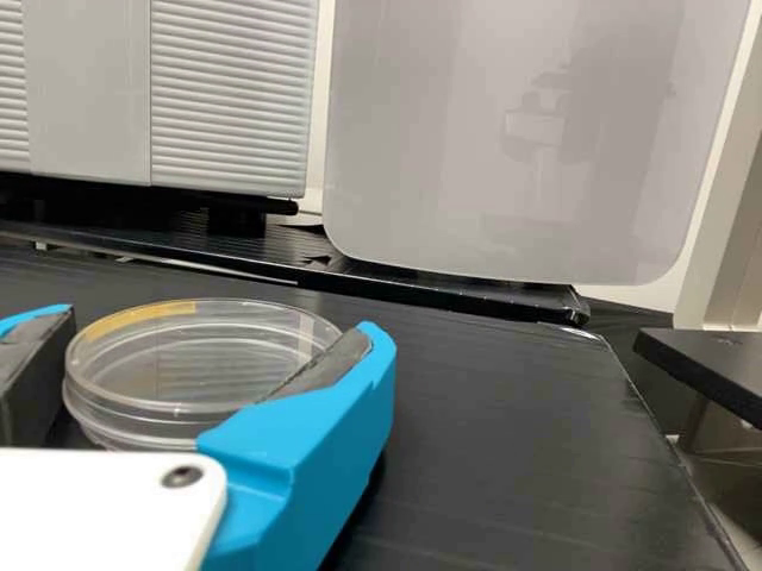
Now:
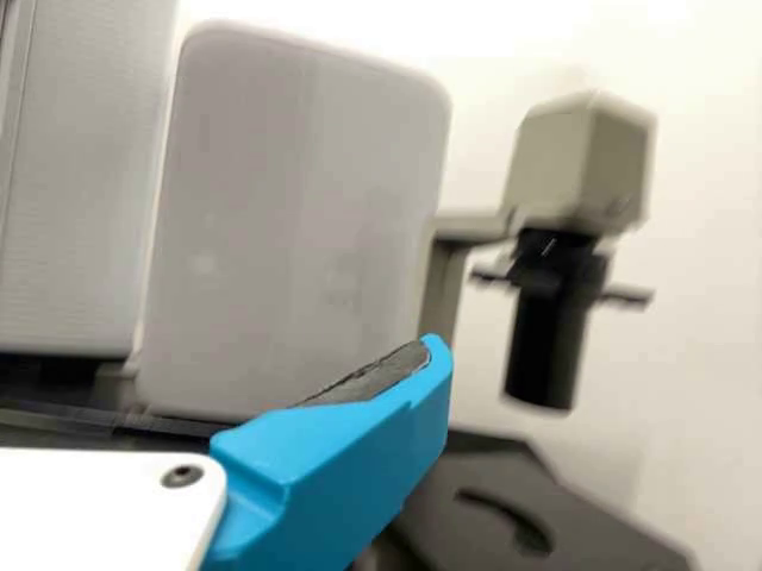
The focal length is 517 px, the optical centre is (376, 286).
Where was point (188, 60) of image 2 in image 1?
out of view
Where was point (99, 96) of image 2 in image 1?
out of view
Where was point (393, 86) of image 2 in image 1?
out of view
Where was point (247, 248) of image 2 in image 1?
out of view
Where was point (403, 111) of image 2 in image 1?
out of view
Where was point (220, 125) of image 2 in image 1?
out of view
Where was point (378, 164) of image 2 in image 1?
out of view
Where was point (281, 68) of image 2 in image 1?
out of view
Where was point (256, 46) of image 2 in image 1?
out of view
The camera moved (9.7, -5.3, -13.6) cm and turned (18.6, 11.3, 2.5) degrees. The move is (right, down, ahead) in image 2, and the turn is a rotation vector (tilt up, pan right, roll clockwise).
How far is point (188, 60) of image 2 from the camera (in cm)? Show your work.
Same point in image 1: out of view, so can't triangulate
Depth ≈ 46.8 cm
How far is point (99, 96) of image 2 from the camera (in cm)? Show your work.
Same point in image 1: out of view, so can't triangulate
Depth ≈ 55.0 cm
